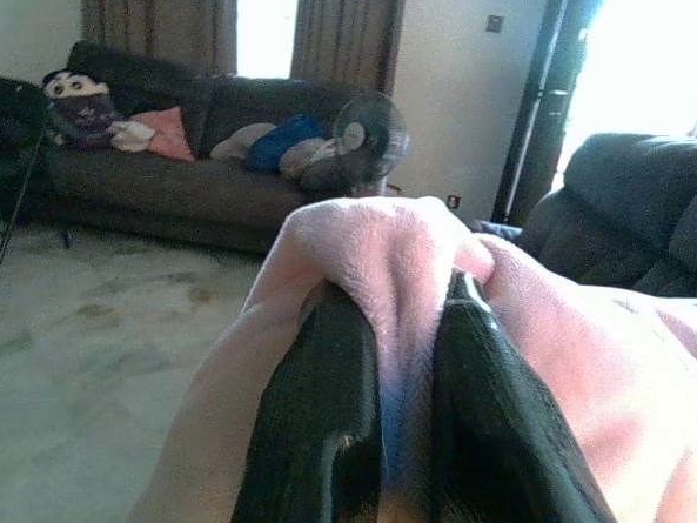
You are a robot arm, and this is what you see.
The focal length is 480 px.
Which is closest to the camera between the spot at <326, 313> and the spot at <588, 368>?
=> The spot at <326, 313>
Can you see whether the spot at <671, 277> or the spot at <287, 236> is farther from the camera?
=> The spot at <671, 277>
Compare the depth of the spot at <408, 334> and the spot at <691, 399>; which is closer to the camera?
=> The spot at <408, 334>
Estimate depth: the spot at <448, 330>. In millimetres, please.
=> 70 millimetres
